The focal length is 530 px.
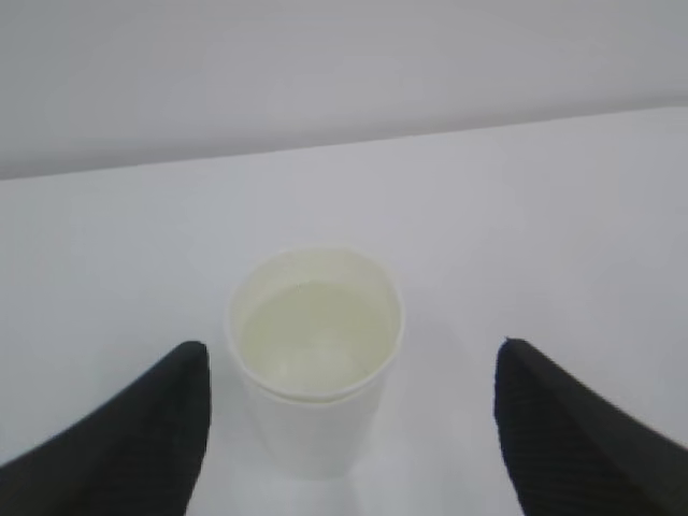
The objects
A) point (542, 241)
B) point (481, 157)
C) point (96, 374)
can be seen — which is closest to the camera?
point (96, 374)

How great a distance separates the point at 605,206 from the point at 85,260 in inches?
14.21

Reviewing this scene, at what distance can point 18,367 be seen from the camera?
0.911ft

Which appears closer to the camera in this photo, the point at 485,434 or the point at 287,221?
the point at 485,434

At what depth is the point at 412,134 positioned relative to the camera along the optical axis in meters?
0.49

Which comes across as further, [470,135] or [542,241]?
[470,135]

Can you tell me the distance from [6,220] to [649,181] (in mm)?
470

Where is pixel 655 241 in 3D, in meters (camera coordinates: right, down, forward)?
(0.212, 0.001, 0.364)

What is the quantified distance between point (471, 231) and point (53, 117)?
0.32 metres

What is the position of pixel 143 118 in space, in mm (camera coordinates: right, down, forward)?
(-160, -97, 425)

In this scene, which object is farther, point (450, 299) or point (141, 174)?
point (141, 174)

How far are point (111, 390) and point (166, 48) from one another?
247 mm

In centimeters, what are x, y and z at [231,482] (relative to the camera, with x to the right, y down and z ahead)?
(-5.0, 10.8, 23.8)

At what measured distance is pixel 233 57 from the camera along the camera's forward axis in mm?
405

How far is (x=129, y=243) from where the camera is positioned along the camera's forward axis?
1.142ft

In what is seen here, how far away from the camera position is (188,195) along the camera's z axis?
388 mm

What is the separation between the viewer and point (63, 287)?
0.32 metres

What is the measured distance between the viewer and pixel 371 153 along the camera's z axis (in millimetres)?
435

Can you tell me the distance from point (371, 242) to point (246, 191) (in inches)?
4.14

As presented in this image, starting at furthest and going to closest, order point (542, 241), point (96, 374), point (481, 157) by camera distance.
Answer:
point (481, 157)
point (542, 241)
point (96, 374)

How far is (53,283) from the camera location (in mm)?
321

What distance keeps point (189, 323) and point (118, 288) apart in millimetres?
54

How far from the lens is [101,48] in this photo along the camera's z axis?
0.38m
